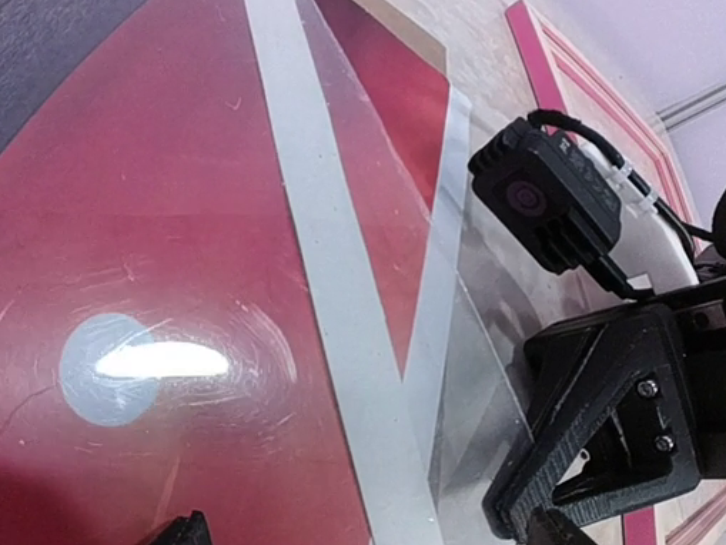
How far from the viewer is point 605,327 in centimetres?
15.1

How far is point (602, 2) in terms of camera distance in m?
0.55

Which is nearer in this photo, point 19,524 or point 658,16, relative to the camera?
point 19,524

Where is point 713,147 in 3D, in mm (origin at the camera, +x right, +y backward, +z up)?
(625, -731, 229)

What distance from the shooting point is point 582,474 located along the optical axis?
0.16m

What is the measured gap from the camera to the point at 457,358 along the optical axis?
0.18m

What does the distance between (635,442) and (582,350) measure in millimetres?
41

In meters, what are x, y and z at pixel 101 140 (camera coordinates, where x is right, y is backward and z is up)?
(-0.068, -0.117, 0.035)

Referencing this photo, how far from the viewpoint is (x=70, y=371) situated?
0.10 metres

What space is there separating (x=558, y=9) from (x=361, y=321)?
555mm

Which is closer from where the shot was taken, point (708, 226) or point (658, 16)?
point (658, 16)

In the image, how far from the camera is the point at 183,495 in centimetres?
10.0

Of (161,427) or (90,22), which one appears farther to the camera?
(90,22)

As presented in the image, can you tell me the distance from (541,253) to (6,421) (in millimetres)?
175

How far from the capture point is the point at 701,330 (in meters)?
0.14

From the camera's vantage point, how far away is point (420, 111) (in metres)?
0.22

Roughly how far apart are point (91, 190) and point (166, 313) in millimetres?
36
